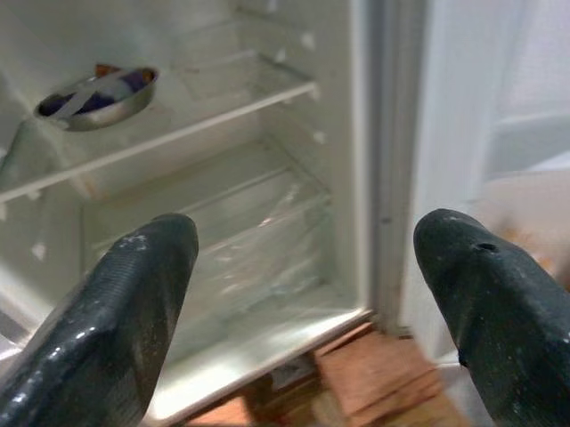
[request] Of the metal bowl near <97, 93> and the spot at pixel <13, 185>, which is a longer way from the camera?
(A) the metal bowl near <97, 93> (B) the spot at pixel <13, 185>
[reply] (A)
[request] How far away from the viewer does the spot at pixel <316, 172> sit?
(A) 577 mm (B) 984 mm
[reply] (A)
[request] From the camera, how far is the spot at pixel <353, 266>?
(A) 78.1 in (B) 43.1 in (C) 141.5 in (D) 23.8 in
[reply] (D)
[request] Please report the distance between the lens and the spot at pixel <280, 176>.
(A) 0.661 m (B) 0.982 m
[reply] (A)
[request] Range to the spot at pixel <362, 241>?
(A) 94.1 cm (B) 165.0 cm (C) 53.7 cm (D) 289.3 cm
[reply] (C)
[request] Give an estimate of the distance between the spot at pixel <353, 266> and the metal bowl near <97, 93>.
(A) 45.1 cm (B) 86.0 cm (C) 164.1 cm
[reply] (A)
